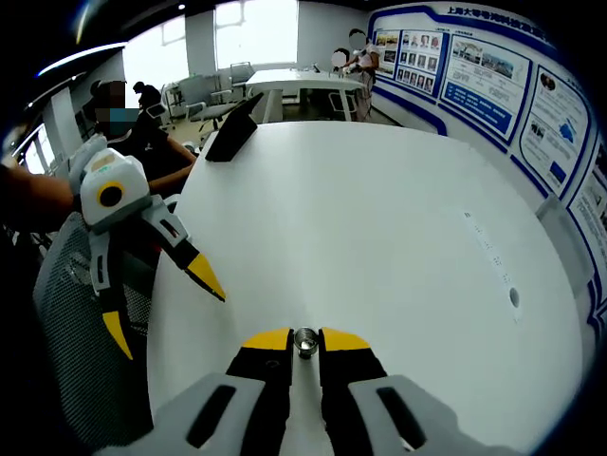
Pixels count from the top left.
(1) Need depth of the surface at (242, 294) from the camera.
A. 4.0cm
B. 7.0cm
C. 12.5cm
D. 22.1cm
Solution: D. 22.1cm
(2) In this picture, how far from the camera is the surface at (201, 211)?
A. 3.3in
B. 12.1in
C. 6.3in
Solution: B. 12.1in
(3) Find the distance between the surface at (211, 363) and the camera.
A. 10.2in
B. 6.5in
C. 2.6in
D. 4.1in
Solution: B. 6.5in
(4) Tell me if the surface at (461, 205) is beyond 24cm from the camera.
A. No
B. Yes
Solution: B. Yes
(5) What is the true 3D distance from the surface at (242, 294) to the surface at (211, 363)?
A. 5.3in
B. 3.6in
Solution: B. 3.6in
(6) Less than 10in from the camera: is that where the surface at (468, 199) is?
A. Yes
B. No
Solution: B. No
